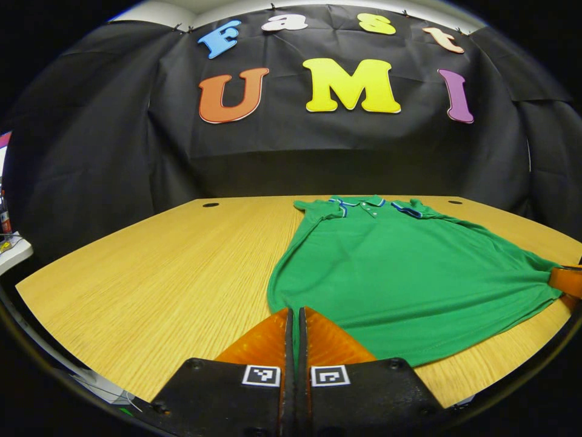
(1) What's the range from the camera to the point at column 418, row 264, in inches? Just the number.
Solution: 7.8
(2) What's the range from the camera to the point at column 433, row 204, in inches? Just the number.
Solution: 19.1
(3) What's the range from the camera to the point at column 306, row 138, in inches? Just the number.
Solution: 24.1
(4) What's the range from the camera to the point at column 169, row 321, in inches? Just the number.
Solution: 5.2
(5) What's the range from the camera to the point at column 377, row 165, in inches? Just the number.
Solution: 24.6
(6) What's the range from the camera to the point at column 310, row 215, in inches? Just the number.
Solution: 16.3
